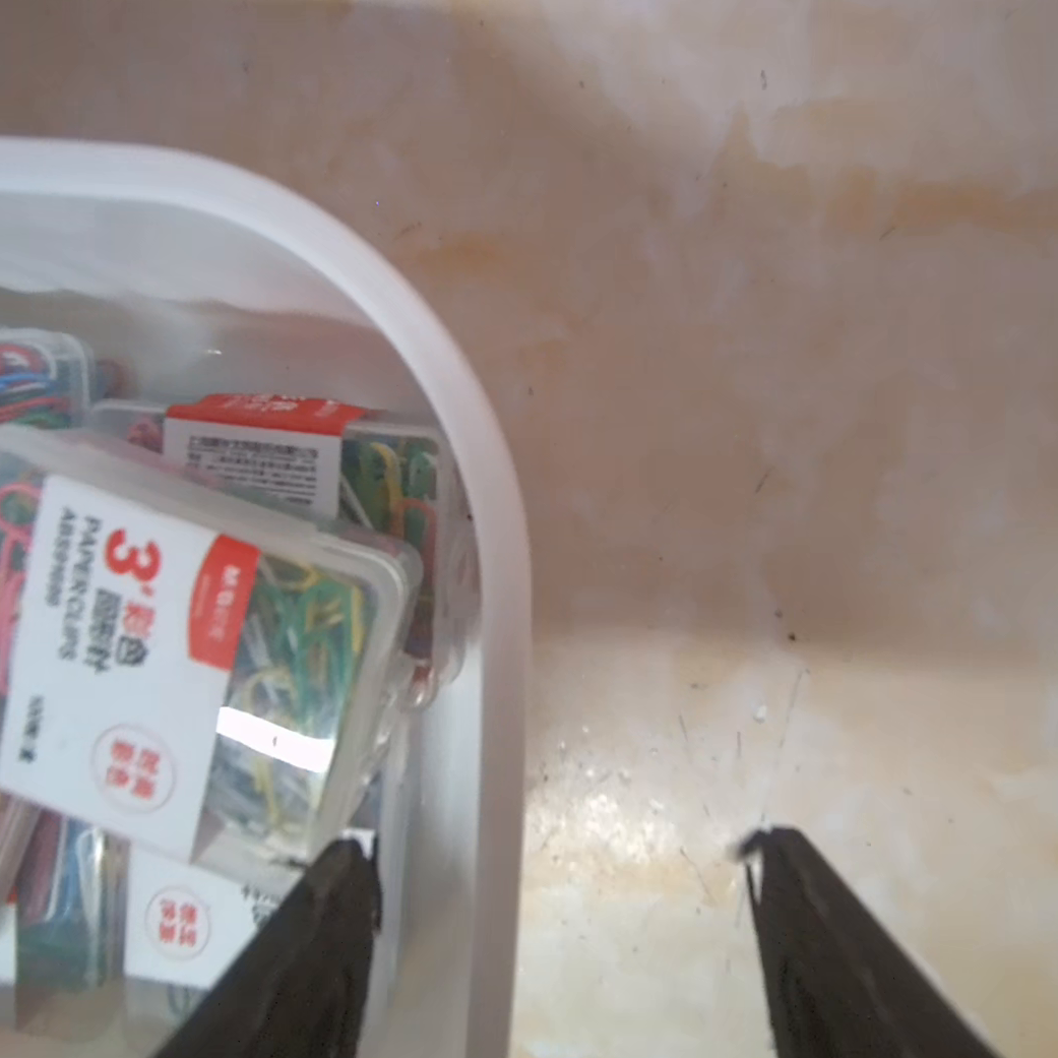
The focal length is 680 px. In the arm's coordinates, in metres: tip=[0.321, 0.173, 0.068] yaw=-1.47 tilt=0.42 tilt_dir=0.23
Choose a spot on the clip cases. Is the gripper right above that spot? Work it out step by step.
Clip cases: pixel (165, 642)
Spot straight below the gripper: (574, 734)
Error right in the image ≈ -0.058 m
Error up in the image ≈ 0.031 m
Image right, in the arm's axes = (cos(yaw), sin(yaw)) = (cos(-1.47), sin(-1.47)) = (0.101, -0.995)
Image up, in the arm's axes = (-sin(yaw), cos(yaw)) = (0.995, 0.101)
Move = error right × image right + error up × image up = -0.058 × (0.101, -0.995) + 0.031 × (0.995, 0.101) = (0.025, 0.061) m
Target = tip + move = (0.321, 0.173) + (0.025, 0.061) = (0.346, 0.234) m
Length of the move = √(0.025² + 0.061²) = 0.066 m
Lined up (within 0.02 m)? 0.066 ≥ 0.02, so no
